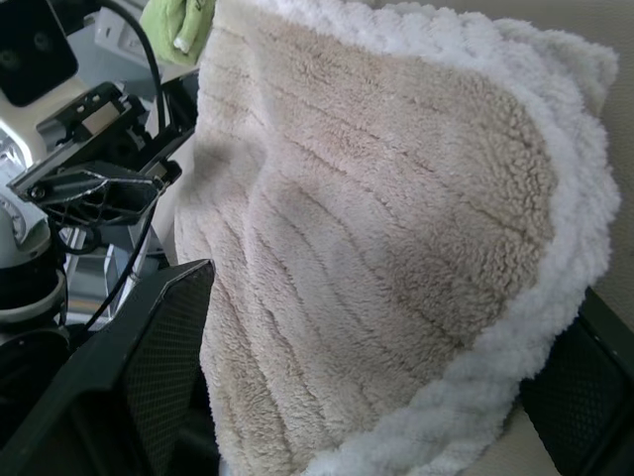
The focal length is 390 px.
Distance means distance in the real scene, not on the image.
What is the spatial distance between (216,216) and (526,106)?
0.117 metres

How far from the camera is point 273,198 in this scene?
0.118 meters

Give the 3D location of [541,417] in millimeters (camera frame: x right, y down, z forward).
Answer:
(42, 33, 71)

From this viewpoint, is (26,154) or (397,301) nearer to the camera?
(397,301)

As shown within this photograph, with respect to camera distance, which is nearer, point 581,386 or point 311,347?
point 581,386

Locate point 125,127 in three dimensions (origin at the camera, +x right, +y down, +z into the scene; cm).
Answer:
(-9.2, -5.5, 19.2)

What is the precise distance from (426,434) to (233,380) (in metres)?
0.056

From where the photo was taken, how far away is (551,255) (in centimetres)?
6.1

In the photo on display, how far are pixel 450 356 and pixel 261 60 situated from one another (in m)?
0.103

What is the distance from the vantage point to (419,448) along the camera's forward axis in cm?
7.3

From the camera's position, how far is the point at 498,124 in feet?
0.212

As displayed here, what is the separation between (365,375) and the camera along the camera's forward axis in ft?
0.260

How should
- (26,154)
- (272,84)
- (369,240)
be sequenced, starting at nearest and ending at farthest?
(369,240), (272,84), (26,154)

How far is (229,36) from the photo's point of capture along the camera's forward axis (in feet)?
0.502

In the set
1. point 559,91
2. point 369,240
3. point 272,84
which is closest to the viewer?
point 559,91

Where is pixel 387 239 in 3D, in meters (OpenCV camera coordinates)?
(0.016, 0.000, 0.081)

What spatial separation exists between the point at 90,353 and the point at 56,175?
14.0 cm

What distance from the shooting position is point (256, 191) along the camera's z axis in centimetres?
12.6

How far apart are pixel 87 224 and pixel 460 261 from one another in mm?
173

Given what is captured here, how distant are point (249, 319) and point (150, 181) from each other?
91 mm

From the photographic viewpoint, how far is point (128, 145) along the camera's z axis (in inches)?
7.53

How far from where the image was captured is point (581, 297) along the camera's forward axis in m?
0.063

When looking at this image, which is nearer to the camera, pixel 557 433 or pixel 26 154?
pixel 557 433
